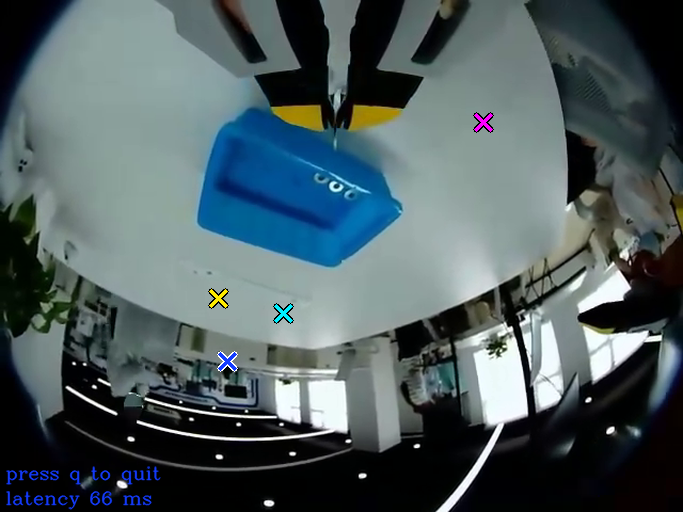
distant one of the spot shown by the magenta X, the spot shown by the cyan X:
the spot shown by the cyan X
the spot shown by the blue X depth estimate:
191.9 centimetres
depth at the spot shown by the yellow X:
47.8 centimetres
